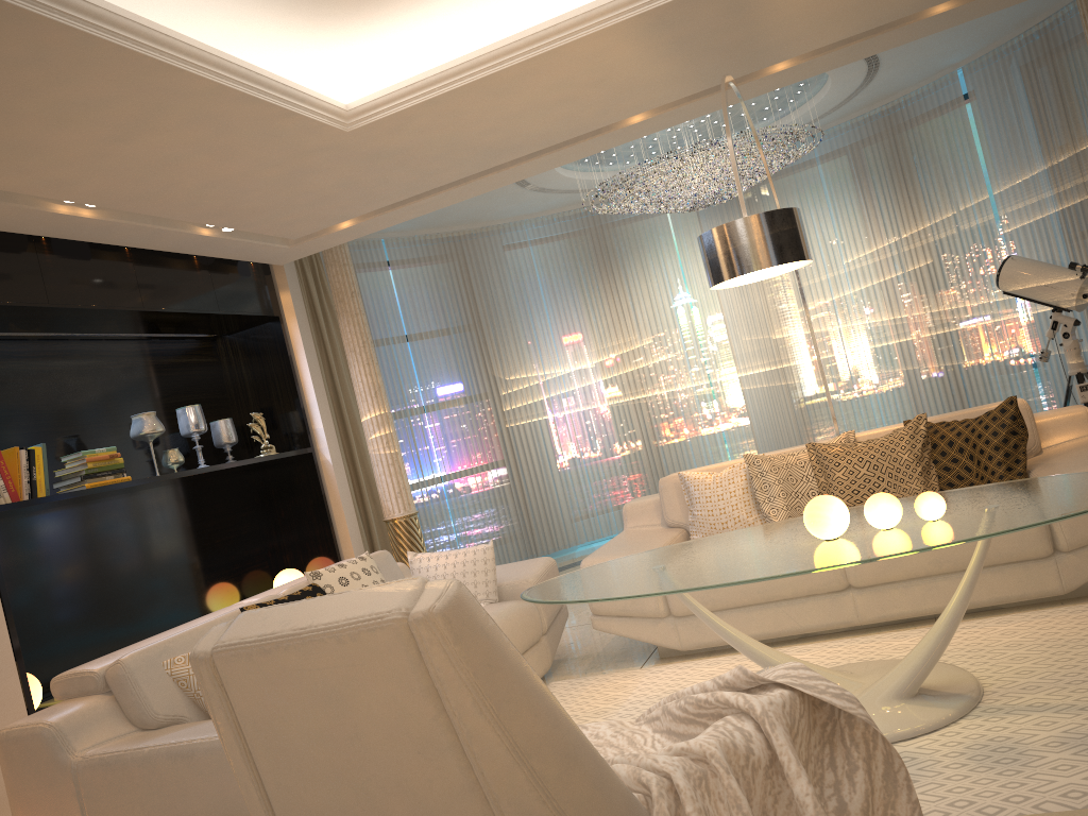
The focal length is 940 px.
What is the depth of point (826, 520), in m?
2.962
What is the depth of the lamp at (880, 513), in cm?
297.2
